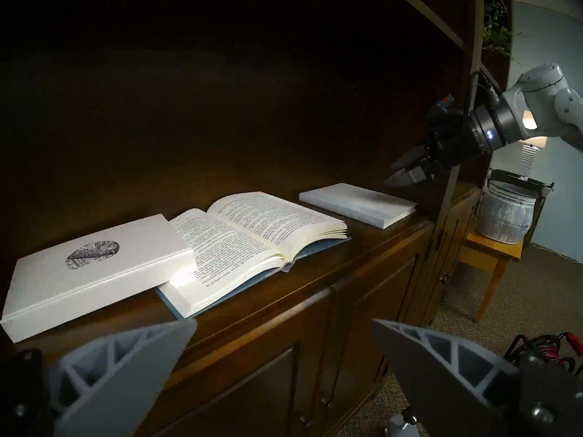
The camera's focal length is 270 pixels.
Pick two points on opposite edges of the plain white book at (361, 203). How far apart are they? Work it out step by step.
Physical span: about 23.9 cm
Opposite edges: (315, 189), (404, 217)
Span in pixels = sqrt((404 - 315)^2 + (217 - 189)^2) = 93 px
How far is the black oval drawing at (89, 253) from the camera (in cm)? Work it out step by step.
Physical span: about 7.4 cm
Opposite edges: (65, 262), (118, 243)
Span in pixels = sqrt((118 - 65)^2 + (262 - 243)^2) = 56 px
Depth = focal length * physical span / span in pixels = 270 * 7.4 / 56 = 35.7 cm
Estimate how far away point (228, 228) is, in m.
0.441
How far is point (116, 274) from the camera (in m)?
0.294
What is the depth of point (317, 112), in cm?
64.1
